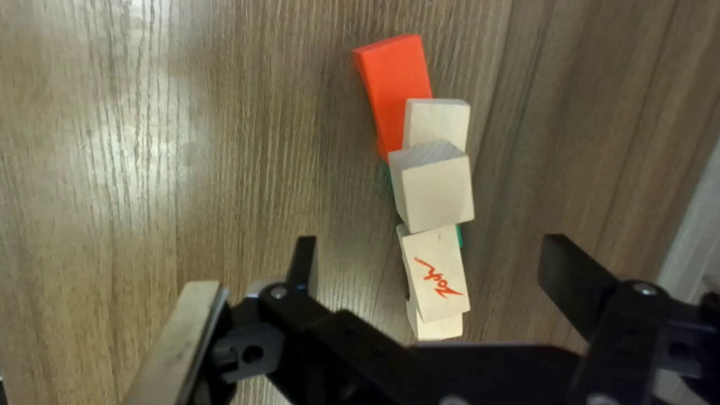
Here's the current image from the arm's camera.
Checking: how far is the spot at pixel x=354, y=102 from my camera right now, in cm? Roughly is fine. 24 centimeters
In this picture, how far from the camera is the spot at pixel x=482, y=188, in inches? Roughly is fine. 11 inches
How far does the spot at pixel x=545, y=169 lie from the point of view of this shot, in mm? 275 millimeters
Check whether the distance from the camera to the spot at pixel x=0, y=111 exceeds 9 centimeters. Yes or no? yes
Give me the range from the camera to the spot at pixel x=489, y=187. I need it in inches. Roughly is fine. 11 inches
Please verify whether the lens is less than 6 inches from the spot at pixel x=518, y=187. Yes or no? no
